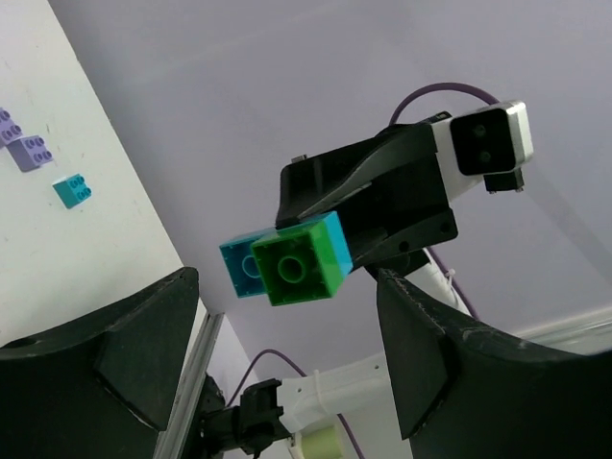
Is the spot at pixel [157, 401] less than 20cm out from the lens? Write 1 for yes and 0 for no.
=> 1
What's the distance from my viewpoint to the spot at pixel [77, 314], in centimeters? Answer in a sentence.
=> The z-distance from the camera to the spot at pixel [77, 314] is 42.2cm.
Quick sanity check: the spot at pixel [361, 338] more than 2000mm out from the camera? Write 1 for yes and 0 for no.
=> 0
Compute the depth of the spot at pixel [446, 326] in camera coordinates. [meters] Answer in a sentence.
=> The z-distance from the camera to the spot at pixel [446, 326] is 0.087m.
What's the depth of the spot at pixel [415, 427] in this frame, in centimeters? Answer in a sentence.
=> The spot at pixel [415, 427] sits 9.8cm from the camera.
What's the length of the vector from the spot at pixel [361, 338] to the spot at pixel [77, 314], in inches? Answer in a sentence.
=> Taking depth into account, the spot at pixel [361, 338] and the spot at pixel [77, 314] are 25.0in apart.
